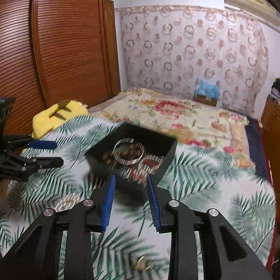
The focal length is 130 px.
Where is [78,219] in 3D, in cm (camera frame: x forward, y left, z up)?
(5.8, 3.3, -4.4)

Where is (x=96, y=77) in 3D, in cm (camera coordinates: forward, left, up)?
(111.1, 40.7, 60.1)

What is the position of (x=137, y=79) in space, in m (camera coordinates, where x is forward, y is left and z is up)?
(2.124, 0.026, 1.050)

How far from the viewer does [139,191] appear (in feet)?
0.593

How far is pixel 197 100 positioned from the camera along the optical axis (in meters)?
1.632

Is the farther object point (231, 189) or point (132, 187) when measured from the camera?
point (231, 189)

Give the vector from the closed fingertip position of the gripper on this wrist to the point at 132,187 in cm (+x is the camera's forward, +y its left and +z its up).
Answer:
(5.8, 0.3, -2.9)

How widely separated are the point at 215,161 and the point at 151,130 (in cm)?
16.4

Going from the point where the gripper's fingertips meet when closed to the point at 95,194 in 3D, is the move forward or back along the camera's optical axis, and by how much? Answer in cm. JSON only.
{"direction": "back", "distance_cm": 4.1}

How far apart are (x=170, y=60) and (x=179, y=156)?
6.262ft

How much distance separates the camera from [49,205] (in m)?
0.189

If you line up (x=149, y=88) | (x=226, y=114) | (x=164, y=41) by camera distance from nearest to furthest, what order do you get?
(x=226, y=114) < (x=164, y=41) < (x=149, y=88)

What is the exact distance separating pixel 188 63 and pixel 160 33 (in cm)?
62.0

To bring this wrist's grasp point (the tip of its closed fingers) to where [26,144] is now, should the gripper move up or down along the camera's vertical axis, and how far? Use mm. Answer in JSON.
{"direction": "up", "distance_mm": 35}

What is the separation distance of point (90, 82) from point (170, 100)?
0.793 meters

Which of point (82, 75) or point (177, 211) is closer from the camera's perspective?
point (177, 211)

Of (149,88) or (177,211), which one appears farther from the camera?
(149,88)

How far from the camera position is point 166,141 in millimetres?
260

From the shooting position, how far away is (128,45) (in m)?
1.805

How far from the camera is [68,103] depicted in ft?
2.296

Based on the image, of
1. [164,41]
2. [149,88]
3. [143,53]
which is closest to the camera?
[164,41]

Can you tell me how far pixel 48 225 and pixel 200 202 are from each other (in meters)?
0.224

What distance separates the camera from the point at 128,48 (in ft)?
6.005

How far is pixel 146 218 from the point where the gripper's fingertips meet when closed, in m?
0.100

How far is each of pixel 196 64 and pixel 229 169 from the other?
6.120 ft

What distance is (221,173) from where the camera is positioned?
0.237m

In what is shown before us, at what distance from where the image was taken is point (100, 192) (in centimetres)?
8.9
